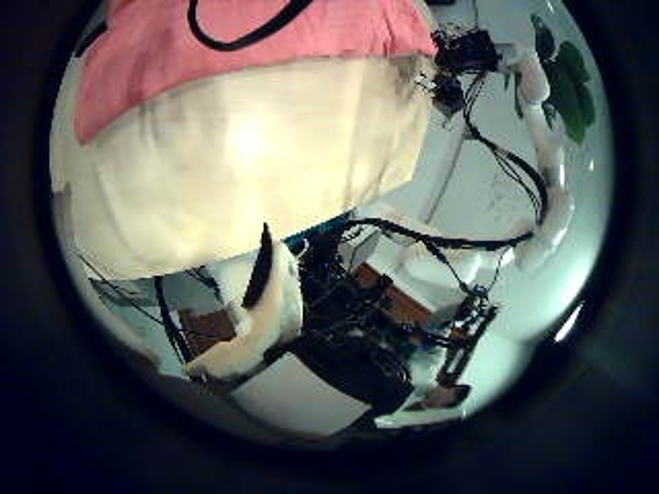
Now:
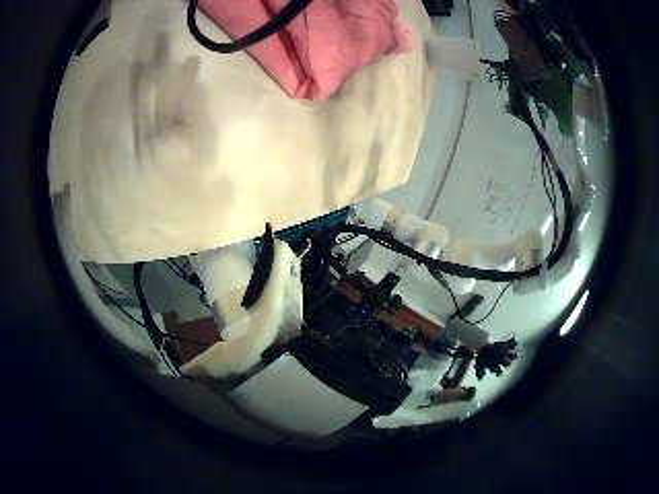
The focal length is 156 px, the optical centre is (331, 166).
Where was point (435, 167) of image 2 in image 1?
[442, 162]
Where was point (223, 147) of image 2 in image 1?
[228, 177]
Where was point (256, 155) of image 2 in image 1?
[258, 180]
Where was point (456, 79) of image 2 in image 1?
hidden
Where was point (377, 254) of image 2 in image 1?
[385, 245]
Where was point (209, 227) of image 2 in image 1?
[223, 240]
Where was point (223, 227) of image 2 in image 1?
[235, 239]
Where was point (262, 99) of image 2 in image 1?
[257, 132]
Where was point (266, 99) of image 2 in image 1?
[261, 131]
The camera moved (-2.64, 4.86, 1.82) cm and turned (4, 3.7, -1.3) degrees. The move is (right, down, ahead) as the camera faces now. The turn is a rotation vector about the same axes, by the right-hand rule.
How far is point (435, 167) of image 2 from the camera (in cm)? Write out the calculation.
Same point in image 1: (442, 162)
Lens distortion: too large to triangulate
Estimated depth ~ 102.9 cm
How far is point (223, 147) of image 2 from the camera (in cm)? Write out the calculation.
Same point in image 1: (228, 177)
Lens distortion: too large to triangulate
Estimated depth ~ 16.4 cm
